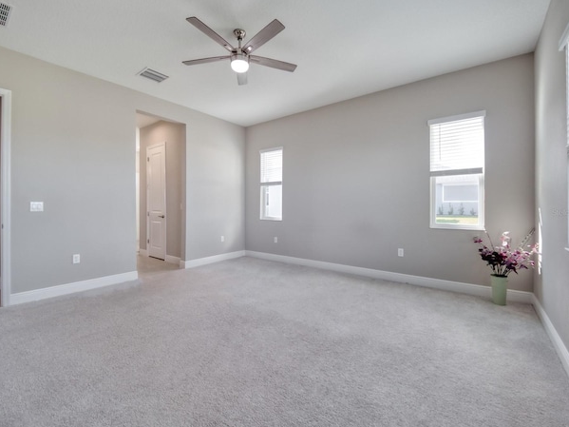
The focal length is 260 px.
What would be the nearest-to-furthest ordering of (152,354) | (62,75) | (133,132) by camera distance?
(152,354) < (62,75) < (133,132)

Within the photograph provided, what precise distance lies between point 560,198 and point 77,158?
525 centimetres

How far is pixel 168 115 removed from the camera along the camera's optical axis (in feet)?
15.0

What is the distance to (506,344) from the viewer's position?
2.22 metres

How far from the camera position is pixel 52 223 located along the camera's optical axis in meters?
3.38

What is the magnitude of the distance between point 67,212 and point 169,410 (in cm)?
320

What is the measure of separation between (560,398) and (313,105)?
15.0 ft

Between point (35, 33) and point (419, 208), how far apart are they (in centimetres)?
502

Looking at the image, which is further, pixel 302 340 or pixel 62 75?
pixel 62 75

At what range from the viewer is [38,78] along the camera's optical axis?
3244 mm

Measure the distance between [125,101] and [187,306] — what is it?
3.24 m

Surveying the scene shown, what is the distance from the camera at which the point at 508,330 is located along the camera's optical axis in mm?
2474

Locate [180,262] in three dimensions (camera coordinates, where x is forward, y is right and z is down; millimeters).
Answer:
(5061, -1998, 943)

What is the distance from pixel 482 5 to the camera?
93.1 inches

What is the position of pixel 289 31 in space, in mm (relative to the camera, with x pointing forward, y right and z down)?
(2704, 50, -1865)

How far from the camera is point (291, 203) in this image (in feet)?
17.5

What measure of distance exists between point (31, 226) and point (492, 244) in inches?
224

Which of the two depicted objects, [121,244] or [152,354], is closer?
[152,354]

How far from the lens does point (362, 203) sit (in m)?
4.39

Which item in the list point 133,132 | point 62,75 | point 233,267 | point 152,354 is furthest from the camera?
point 233,267

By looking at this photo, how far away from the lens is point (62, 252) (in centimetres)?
346

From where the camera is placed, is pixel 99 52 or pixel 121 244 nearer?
pixel 99 52

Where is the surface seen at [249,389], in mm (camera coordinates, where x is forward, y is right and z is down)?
(1672, -221, 1107)
